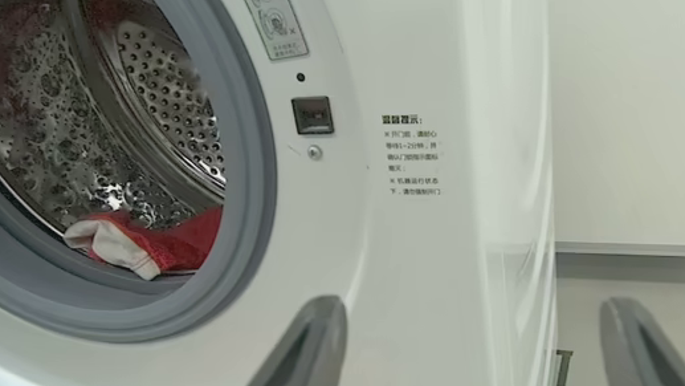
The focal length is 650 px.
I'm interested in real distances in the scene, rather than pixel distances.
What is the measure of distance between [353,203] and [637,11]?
0.595 meters

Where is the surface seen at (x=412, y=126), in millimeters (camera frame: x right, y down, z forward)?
(35, -34, 339)

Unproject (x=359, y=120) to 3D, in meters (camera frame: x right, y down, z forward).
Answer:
(0.009, -0.037, 0.348)

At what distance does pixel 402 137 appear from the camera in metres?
0.343

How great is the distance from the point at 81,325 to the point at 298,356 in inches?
17.64

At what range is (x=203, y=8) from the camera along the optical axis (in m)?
0.370

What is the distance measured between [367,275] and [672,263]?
82.7 cm

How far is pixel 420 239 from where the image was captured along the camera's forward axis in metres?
0.361

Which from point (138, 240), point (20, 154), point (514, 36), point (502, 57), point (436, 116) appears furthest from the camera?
point (20, 154)

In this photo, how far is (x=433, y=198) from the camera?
1.145 feet

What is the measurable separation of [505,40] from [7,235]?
40.0 cm

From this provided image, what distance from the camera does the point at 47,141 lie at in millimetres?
675

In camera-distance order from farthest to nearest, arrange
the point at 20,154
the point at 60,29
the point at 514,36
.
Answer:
the point at 60,29
the point at 20,154
the point at 514,36

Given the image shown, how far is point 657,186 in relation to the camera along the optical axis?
0.874m

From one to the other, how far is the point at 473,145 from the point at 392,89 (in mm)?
48

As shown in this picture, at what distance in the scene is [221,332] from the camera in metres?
0.460

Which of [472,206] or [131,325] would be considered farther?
[131,325]

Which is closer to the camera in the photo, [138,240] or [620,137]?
[138,240]

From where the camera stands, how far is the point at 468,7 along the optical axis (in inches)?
12.44

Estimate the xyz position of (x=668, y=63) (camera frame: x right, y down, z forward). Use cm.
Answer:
(41.0, -16.8, 81.2)

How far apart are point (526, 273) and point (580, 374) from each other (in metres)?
0.363

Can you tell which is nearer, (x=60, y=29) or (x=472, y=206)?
(x=472, y=206)

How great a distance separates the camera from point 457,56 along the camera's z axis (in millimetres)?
320
